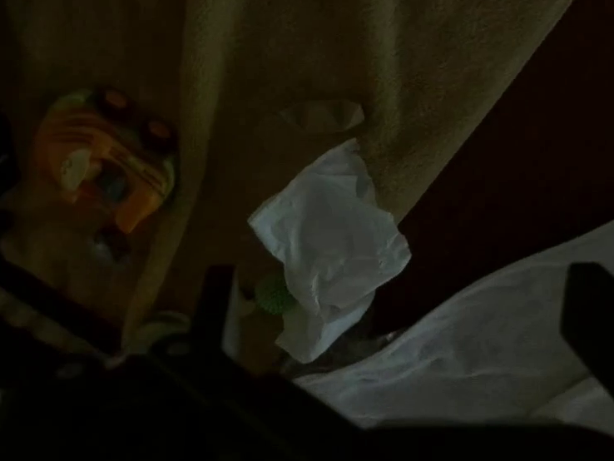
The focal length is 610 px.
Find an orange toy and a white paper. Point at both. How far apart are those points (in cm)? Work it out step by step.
Orange toy: at (106, 159), depth ≈ 48.9 cm
White paper: at (324, 230), depth ≈ 50.5 cm
Difference across the image ≈ 18.5 cm
Depth difference = 50.5 − 48.9 = 1.6 cm
Distance = √(difference across the image² + depth difference²) = √(18.5² + 1.6²) = 18.6 cm
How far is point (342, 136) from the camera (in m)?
0.485
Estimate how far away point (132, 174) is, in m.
0.496
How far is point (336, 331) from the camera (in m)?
0.550
